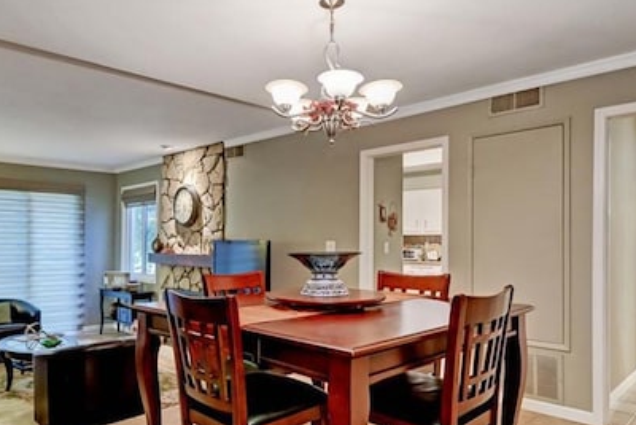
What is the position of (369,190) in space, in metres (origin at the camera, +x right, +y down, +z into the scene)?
(0.46, -0.19, 4.50)

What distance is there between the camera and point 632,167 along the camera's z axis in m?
4.47

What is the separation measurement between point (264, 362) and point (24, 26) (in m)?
2.29

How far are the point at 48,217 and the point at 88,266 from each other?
3.07 feet

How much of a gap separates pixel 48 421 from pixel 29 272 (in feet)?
13.2

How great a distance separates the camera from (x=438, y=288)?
2.90 m

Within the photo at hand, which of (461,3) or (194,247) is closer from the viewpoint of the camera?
(461,3)

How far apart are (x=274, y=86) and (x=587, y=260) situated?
2.45 meters

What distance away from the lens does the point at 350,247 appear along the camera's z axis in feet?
14.8

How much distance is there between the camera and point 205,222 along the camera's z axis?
232 inches

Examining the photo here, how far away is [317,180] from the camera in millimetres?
4818

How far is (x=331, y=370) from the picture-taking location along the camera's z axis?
4.81 ft

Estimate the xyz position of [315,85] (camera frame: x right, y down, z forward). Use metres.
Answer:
(-0.04, -0.95, 3.74)

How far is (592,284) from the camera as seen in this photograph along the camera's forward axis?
3.37 m

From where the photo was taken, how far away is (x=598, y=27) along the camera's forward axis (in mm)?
2894

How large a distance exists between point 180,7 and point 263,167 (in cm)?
290

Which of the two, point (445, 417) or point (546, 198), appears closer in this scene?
point (445, 417)

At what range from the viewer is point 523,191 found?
12.1 ft

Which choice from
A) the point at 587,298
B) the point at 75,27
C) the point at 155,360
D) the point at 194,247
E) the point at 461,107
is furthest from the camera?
the point at 194,247

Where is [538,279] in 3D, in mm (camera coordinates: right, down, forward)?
(1579, 501, 3591)

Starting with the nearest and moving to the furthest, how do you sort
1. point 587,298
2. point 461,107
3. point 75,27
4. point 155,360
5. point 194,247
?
point 155,360 → point 75,27 → point 587,298 → point 461,107 → point 194,247

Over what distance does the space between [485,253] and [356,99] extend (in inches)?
75.3

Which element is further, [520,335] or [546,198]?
[546,198]
